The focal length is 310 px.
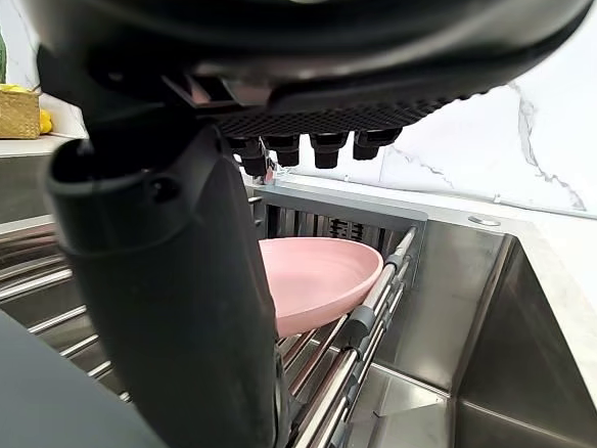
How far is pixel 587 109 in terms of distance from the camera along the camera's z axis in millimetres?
364

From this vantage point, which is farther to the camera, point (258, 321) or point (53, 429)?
point (53, 429)

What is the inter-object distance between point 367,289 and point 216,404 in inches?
6.51

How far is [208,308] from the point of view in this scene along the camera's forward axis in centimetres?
6.0

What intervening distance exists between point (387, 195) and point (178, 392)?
455 millimetres

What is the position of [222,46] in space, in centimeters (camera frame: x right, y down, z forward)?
(-1.1, -2.6, 4.5)

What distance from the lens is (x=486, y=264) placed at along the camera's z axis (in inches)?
13.06

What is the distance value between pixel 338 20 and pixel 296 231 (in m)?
0.373

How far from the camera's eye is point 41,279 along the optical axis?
0.238 m

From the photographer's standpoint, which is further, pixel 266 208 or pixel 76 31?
pixel 266 208

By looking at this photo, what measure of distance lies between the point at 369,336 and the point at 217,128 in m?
0.169

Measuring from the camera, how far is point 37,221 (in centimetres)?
24.5

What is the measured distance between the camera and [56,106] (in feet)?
2.729

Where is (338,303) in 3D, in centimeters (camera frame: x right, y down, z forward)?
(2.6, 5.2, 20.0)

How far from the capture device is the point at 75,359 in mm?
218

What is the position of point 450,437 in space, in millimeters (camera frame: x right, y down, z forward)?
(166, 233, 336)

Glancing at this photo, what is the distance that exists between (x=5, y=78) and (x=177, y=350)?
1215 mm

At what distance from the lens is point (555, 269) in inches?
9.94

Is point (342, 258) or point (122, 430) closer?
point (122, 430)

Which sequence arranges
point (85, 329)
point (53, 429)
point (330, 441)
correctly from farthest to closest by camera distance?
point (85, 329), point (330, 441), point (53, 429)

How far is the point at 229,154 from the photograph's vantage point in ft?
0.212

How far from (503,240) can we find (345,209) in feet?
0.549

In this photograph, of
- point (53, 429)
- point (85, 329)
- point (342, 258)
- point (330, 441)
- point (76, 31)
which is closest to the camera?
point (76, 31)
